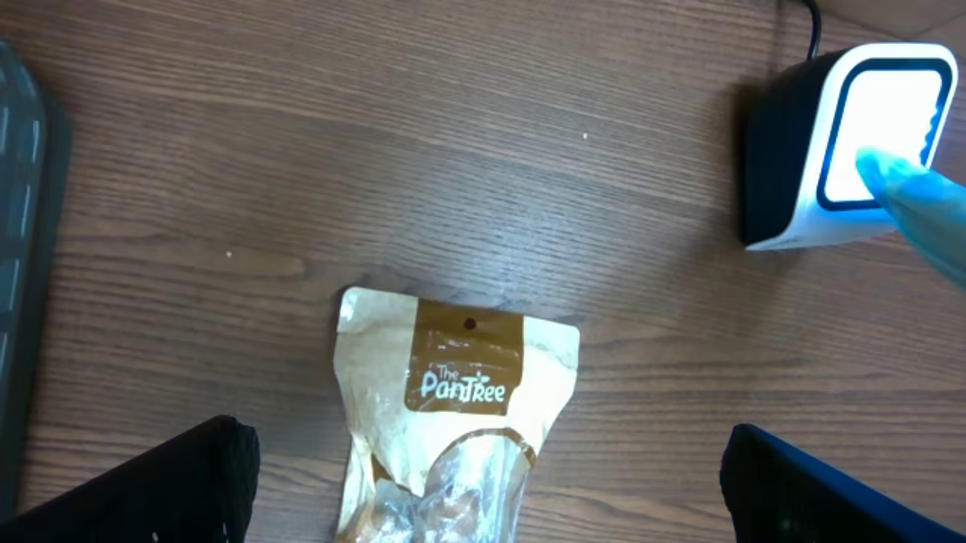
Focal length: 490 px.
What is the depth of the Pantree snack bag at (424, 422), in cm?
30.7
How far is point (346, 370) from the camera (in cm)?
28.0
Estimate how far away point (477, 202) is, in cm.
32.1
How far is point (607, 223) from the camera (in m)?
0.337
